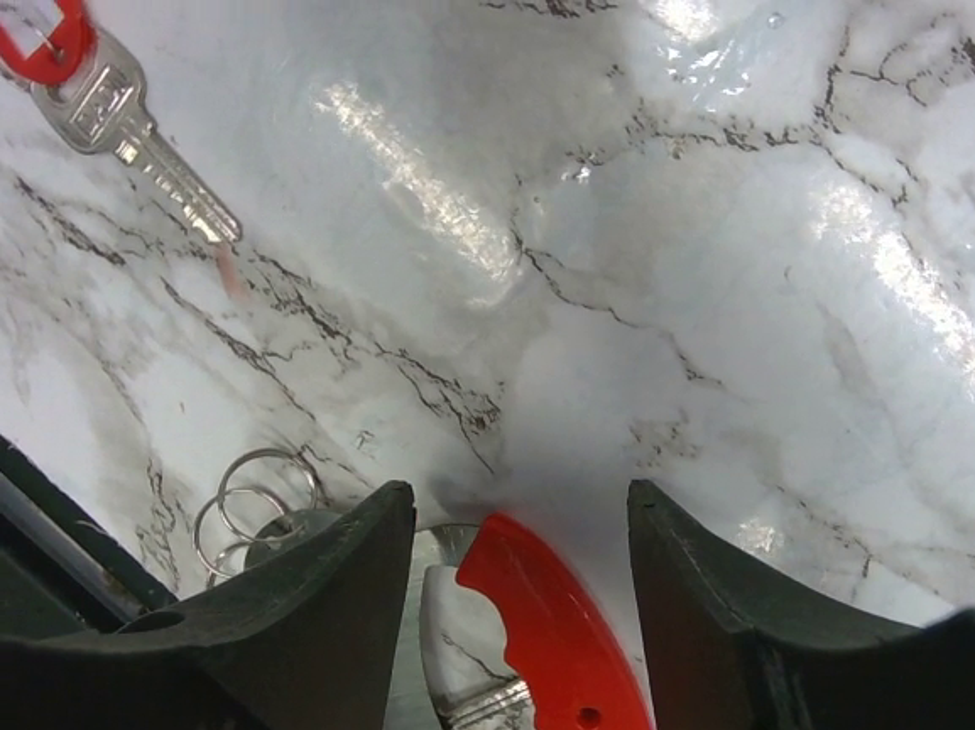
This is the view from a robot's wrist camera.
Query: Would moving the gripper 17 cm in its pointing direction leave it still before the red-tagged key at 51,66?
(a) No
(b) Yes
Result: a
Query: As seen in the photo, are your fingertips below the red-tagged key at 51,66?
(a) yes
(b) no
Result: a
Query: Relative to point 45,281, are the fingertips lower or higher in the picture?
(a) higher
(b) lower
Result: b
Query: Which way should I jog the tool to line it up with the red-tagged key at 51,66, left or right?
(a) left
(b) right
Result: a
